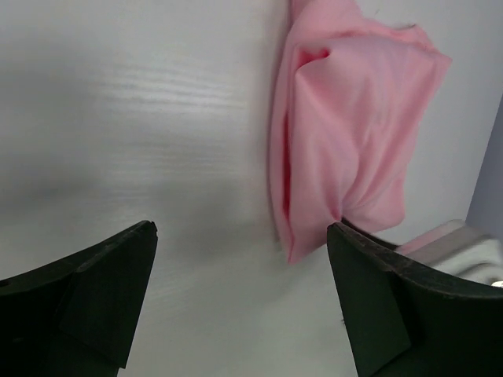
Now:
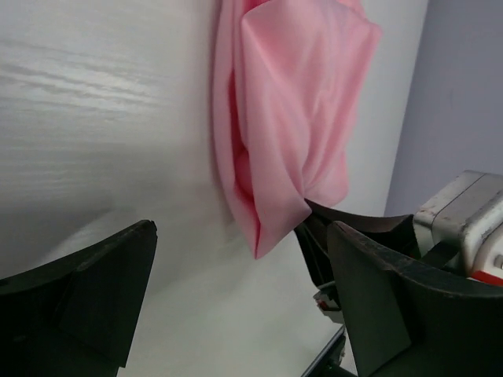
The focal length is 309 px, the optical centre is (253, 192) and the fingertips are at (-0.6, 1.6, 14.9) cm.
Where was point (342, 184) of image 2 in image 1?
[396, 207]
